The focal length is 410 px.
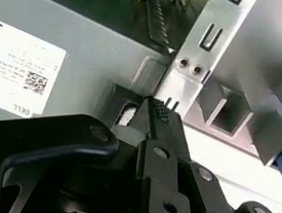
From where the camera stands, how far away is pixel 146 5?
263mm

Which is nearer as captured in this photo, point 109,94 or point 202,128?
point 109,94

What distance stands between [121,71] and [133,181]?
99mm

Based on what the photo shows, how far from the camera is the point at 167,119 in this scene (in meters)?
0.154

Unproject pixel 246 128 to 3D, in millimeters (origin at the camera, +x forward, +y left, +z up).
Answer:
(388, -100, -21)

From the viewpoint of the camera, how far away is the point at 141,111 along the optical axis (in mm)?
159

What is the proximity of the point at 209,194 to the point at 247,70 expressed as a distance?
0.870 ft

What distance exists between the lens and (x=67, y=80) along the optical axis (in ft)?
0.654

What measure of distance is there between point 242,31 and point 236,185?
164 mm

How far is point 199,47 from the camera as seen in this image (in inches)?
7.05

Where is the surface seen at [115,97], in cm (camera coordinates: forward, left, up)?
(19.4, 1.2, 0.4)

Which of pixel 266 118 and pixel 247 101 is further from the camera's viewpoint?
pixel 266 118

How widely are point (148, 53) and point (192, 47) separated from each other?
2.3 centimetres

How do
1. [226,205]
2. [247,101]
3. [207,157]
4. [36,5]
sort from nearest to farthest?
[226,205] → [36,5] → [247,101] → [207,157]

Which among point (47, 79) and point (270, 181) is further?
point (270, 181)

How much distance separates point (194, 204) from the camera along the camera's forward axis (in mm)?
110

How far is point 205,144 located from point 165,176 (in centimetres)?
29.9

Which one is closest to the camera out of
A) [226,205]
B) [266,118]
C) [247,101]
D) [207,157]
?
[226,205]

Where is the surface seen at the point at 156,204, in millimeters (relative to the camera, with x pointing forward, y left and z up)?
(91, -3, -22)

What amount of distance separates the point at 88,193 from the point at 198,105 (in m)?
0.279

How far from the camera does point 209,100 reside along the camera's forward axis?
350 mm

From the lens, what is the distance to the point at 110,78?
19.9cm

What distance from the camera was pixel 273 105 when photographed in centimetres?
37.6
